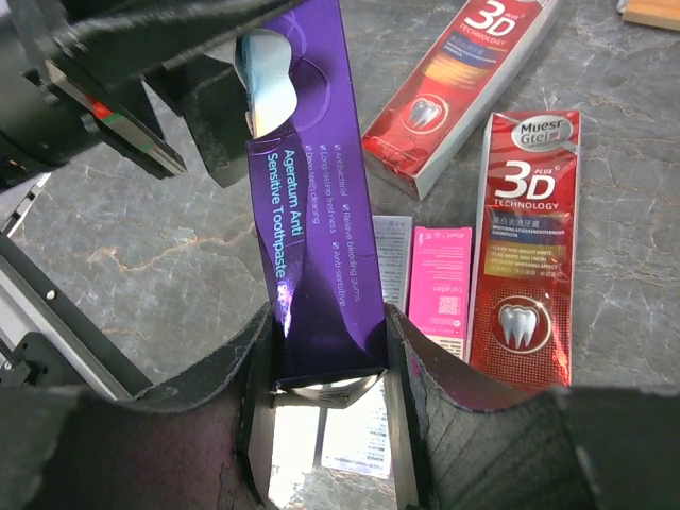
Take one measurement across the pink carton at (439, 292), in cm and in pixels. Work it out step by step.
Actual size ≈ 3.7 cm
Edges: (410, 291), (467, 293)
Size in pixels = √((467 - 410)² + (293 - 291)²) = 57 px
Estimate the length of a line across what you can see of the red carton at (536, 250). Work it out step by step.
Actual size ≈ 5.7 cm
Edges: (477, 248), (574, 252)
Size in pixels = √((574 - 477)² + (252 - 248)²) = 97 px
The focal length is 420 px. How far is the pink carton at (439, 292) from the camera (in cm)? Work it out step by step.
Distance from the camera = focal length · actual size / size in pixels = 420 · 3.7 / 57 = 27.3 cm
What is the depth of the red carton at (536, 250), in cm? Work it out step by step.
Distance from the camera = focal length · actual size / size in pixels = 420 · 5.7 / 97 = 24.7 cm
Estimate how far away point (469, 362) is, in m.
0.249
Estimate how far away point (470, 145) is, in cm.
33.0
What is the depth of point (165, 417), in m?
0.046
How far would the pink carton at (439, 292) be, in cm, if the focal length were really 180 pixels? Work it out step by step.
Distance from the camera = focal length · actual size / size in pixels = 180 · 3.7 / 57 = 11.7 cm
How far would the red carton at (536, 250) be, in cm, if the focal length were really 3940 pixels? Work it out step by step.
Distance from the camera = focal length · actual size / size in pixels = 3940 · 5.7 / 97 = 231.5 cm
